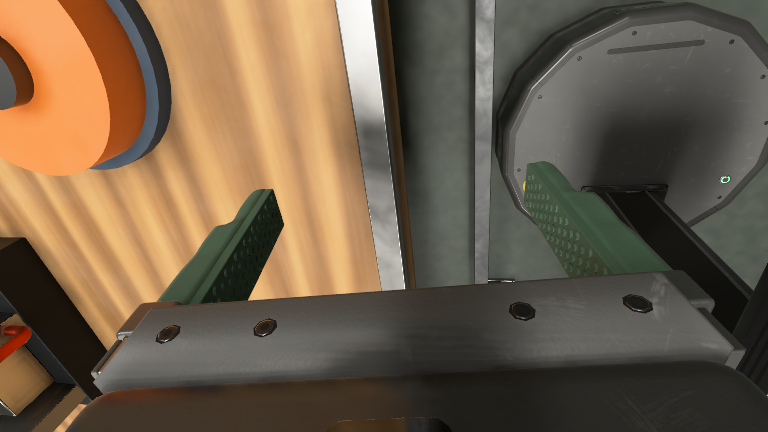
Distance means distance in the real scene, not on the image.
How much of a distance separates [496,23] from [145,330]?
3.523 feet

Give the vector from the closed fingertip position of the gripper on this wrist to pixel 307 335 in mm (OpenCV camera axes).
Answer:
(-21, 32, -93)

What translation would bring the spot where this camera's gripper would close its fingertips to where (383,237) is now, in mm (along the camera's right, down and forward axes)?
(-7, 28, 147)

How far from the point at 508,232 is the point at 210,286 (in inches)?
48.92

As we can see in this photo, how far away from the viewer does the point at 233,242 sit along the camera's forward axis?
0.418 feet

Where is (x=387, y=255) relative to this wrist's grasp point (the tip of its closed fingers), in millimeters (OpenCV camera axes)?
(-3, 44, 156)

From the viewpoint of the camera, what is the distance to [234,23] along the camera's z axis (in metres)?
0.26

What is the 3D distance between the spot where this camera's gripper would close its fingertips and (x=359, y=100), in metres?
0.12

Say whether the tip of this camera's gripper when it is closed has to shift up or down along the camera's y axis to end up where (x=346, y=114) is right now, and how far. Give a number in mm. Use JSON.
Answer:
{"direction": "up", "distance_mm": 67}

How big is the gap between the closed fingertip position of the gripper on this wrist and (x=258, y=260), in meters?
0.07

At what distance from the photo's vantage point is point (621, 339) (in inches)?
2.40

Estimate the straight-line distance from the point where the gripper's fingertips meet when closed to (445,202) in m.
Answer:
1.09

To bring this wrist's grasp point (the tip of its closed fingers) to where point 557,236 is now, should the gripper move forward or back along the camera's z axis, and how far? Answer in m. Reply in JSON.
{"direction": "back", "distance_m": 0.037}

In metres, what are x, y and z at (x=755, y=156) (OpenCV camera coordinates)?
(0.790, -0.127, 0.772)

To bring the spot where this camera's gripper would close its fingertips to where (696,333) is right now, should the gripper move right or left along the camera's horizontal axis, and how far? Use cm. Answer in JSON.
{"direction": "right", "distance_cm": 4.5}

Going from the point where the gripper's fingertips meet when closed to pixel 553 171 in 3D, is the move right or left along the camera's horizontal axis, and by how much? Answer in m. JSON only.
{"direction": "right", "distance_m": 0.060}

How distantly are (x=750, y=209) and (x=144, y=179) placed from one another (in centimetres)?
149.9

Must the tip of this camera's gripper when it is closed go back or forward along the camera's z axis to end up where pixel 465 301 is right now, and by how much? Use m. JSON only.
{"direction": "back", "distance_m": 0.091}

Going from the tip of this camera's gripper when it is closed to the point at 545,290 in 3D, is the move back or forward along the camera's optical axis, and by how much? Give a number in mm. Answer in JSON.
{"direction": "back", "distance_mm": 91}

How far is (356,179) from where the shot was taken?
11.84 inches
